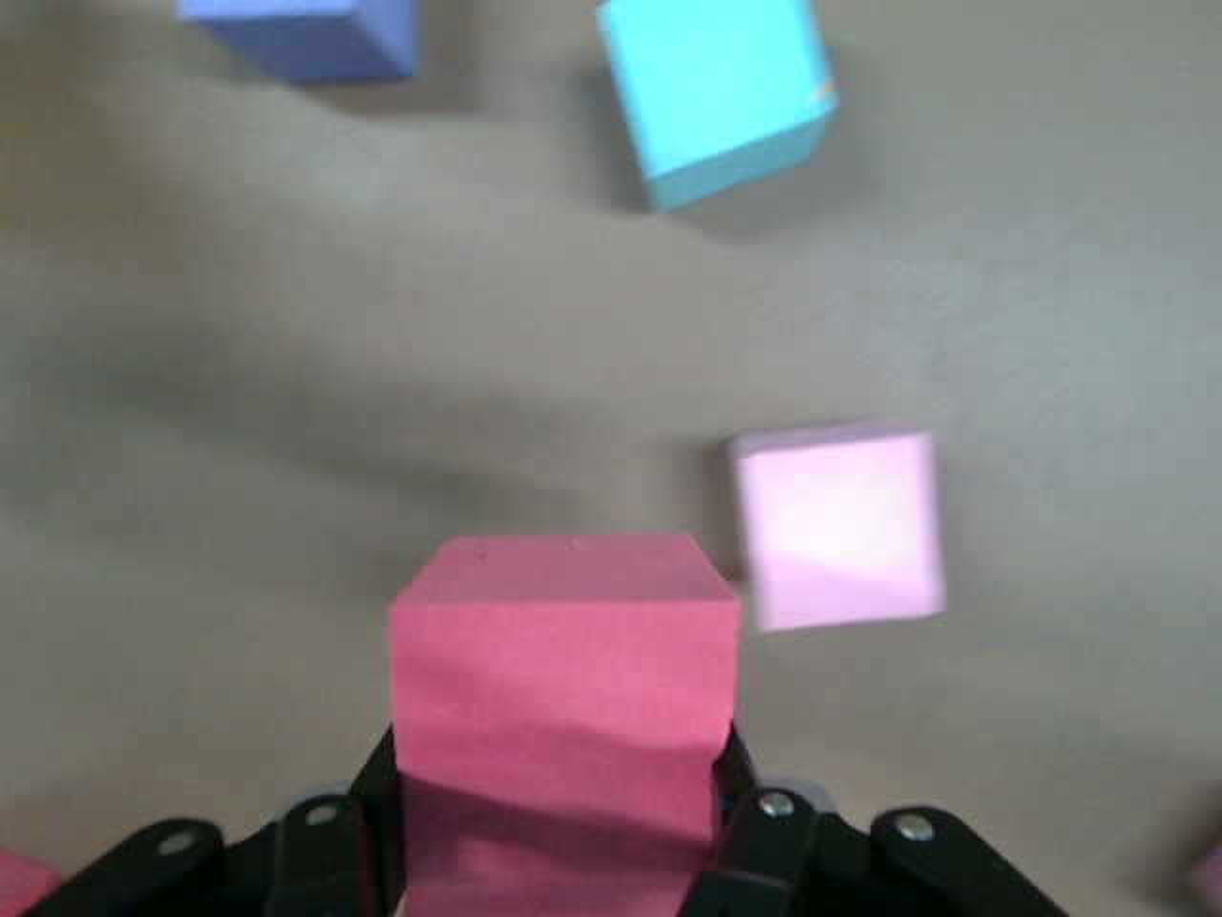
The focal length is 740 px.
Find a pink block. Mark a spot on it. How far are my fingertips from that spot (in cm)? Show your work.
Where the fingertips would meet: pixel (566, 730), depth ≈ 16.4 cm
Pink block: pixel (562, 663), depth ≈ 12.0 cm
Ahead = object depth - fingertip depth = 12.0 - 16.4 = -4.4 cm
Right of the fingertips ≈ 0.2 cm
Down from the fingertips ≈ -2.7 cm
Straight-line distance = √(ahead² + right² + down²) = √((-4.4)² + 0.2² + (-2.7)²) = 5.2 cm
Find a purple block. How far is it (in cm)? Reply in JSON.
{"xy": [302, 39], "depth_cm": 26.3}
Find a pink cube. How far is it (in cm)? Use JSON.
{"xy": [35, 887], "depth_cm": 35.5}
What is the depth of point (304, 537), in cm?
33.0
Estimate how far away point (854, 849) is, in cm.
10.9
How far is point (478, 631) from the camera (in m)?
0.118
